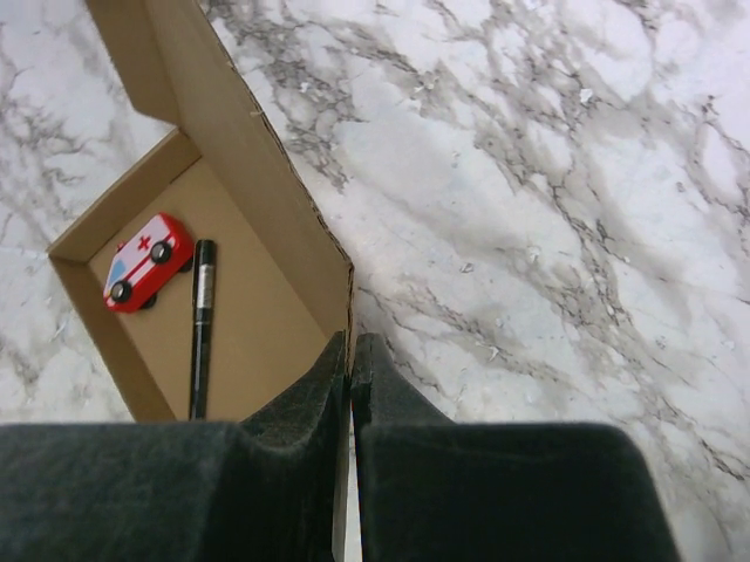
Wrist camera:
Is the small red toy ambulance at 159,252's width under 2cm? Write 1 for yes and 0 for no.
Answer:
0
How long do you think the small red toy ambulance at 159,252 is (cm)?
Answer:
~7cm
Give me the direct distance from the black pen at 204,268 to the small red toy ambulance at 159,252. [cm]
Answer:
~3cm
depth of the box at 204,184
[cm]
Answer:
~33cm
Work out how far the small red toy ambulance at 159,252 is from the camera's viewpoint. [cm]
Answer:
~30cm
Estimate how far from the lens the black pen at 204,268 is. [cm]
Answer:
~31cm
